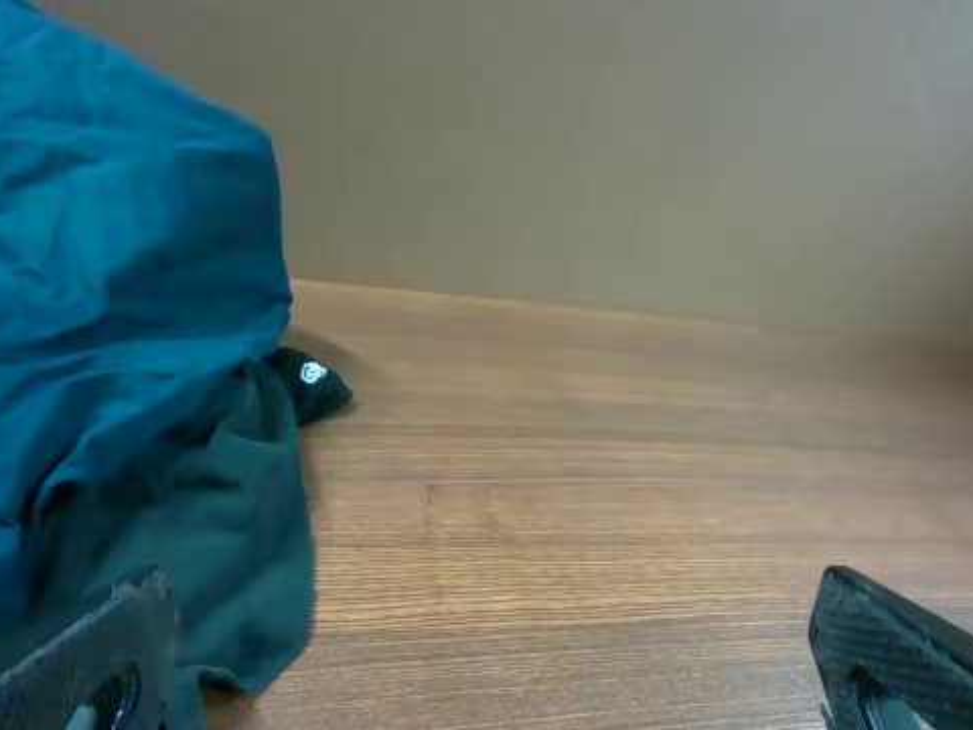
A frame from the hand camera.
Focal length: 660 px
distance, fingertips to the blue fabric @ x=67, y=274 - 11.0 inches
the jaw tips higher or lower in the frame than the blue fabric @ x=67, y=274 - lower
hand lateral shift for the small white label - 4.9 inches to the left
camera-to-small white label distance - 17.0 inches
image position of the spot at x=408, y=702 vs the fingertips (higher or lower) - lower
